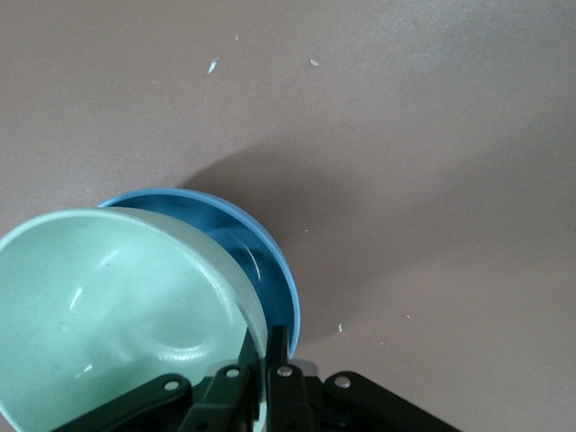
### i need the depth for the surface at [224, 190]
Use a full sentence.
In camera coordinates, the surface at [224, 190] has a depth of 217 mm.

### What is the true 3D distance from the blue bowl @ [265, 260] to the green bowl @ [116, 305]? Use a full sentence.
The vector from the blue bowl @ [265, 260] to the green bowl @ [116, 305] has a length of 86 mm.

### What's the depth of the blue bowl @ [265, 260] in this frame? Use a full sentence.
The blue bowl @ [265, 260] has a depth from the camera of 217 mm.

